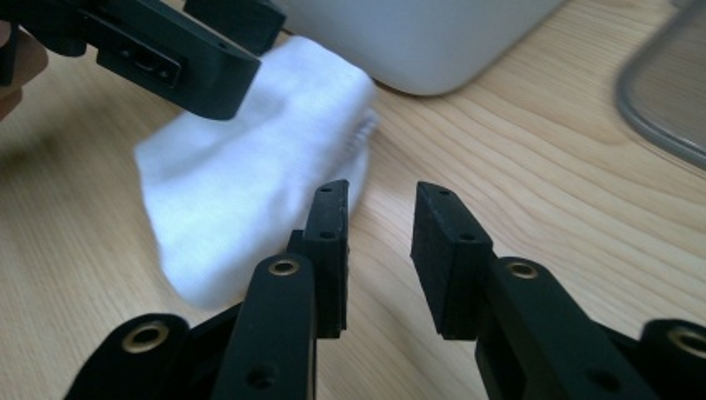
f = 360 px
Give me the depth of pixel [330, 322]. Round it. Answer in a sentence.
Its depth is about 3 inches.
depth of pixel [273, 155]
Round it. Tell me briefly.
About 6 inches from the camera.
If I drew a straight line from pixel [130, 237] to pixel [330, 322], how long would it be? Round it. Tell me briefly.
Just about 5 inches.
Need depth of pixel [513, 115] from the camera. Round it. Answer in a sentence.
Its depth is about 7 inches.
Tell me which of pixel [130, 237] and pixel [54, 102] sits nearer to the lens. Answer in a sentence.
Pixel [130, 237] is closer to the camera.
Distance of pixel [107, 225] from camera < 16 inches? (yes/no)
yes
